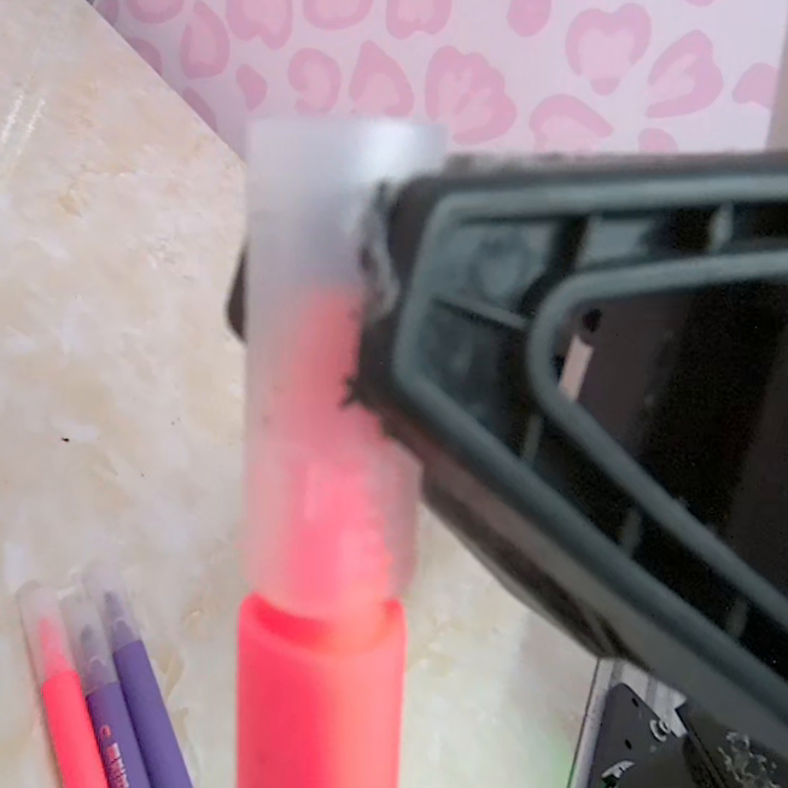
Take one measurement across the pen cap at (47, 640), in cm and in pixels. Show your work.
Actual span ≈ 4.0 cm
Endpoints: (33, 581), (55, 674)
Apparent span = √((55 − 33)² + (674 − 581)²) = 96 px
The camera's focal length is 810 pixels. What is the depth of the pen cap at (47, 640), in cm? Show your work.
Depth = focal length × actual span / apparent span = 810 × 4.0 / 96 = 33.8 cm
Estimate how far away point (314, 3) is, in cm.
73.7
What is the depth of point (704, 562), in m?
0.08
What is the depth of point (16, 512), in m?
0.37
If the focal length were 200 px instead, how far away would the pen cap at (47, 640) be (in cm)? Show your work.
Depth = focal length × actual span / apparent span = 200 × 4.0 / 96 = 8.3 cm
